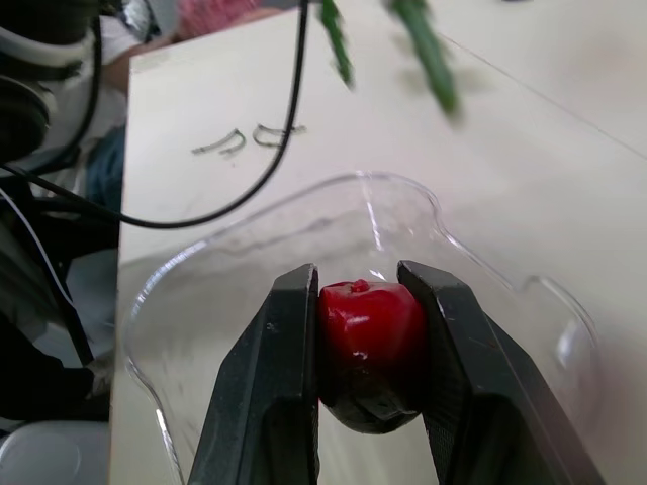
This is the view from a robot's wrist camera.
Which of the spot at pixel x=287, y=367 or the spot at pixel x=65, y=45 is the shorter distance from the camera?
The spot at pixel x=287, y=367.

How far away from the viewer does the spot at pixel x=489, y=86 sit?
15.1 inches.

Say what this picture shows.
A black two-fingered gripper holds a shiny red round object over a clear tray on a pale table.

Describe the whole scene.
A dark gripper grasps a glossy red object above a transparent, curvy-edged tray on an off-white tabletop. A black cable loops across the upper left, with two small bent pieces near it and blurry green pieces at the top. Beyond the table's left edge, the background is cluttered and someone seems to be partly in view.

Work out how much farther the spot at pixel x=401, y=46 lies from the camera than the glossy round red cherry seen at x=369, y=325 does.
15.6 inches.

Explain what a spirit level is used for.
It is used to check whether a surface is perfectly horizontal or vertical.

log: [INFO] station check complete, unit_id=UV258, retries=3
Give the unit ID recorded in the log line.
UV258

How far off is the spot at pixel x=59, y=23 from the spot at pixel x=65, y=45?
0.4 inches.

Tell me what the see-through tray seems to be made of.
It seems to be made of clear plastic.

